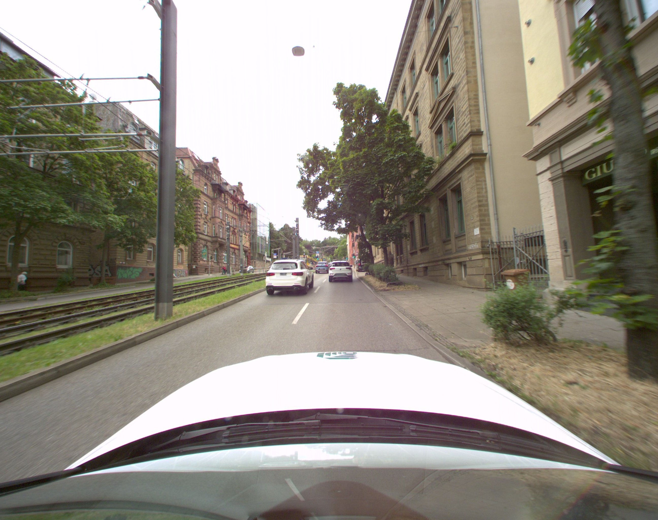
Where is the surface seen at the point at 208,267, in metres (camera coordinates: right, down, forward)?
(-21.07, 1.54, 41.44)

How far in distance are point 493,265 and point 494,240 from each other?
98 cm

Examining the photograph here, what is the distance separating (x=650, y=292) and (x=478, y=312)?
1.65 metres

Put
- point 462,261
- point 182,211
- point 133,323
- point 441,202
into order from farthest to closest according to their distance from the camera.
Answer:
point 182,211 > point 441,202 > point 462,261 > point 133,323

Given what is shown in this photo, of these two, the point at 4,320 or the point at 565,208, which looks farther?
the point at 4,320

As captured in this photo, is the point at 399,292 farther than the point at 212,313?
Yes

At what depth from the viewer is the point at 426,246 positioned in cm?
1472

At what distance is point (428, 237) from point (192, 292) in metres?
13.3

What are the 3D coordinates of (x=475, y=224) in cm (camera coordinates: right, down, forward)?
(556, -131, 961)

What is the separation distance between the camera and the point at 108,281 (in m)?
21.3

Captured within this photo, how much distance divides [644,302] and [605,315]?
1.11 feet

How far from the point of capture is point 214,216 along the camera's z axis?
45908 mm

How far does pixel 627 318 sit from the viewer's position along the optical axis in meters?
2.22

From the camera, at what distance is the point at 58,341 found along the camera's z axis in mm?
4720

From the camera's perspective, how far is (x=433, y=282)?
1316 cm

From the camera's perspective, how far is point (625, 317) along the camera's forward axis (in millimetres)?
2252

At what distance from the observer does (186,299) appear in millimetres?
9957

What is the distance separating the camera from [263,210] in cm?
7876

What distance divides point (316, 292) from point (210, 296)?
463cm

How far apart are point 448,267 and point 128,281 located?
102ft

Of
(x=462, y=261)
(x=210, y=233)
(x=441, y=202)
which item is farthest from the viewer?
(x=210, y=233)

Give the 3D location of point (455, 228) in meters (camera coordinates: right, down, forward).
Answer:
(5.68, -1.38, 11.48)
